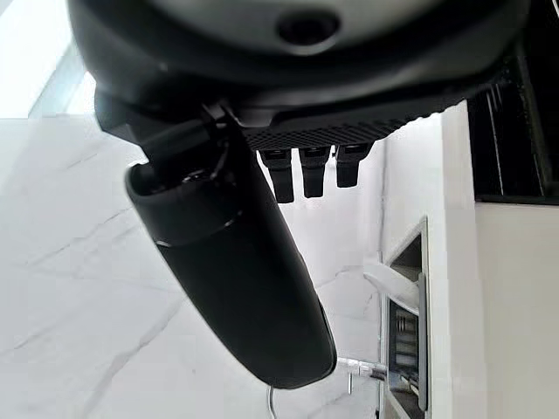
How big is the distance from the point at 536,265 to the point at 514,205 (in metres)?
0.088

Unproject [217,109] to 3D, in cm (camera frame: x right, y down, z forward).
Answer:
(-1.3, -2.3, 5.7)

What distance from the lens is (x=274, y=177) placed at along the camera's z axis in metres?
0.145

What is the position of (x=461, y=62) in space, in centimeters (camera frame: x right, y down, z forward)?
(3.6, -3.0, 5.2)

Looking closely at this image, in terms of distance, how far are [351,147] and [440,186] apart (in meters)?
0.329

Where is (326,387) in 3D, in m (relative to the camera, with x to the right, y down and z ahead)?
(0.134, 0.480, 0.740)

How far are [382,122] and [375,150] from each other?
3.386ft

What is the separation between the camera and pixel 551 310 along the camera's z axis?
33.0 centimetres

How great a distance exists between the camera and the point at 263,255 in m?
0.067

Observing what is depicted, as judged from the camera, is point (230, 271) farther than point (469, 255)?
No

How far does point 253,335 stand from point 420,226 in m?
0.457

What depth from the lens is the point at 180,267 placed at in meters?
0.065

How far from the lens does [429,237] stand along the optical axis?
40.5 centimetres

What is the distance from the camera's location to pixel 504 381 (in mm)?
315

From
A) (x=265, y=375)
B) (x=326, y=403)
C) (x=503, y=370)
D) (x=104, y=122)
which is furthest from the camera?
(x=326, y=403)

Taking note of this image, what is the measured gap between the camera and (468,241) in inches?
13.94

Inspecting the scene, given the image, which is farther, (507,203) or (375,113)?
(507,203)

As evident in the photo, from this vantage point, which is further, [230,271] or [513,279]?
[513,279]

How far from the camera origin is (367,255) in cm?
86.3

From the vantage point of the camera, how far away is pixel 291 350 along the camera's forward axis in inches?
3.20

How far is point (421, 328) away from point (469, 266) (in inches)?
4.71

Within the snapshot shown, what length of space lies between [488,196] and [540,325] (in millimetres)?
180

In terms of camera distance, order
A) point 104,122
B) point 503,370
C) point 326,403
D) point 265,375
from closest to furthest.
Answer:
1. point 104,122
2. point 265,375
3. point 503,370
4. point 326,403
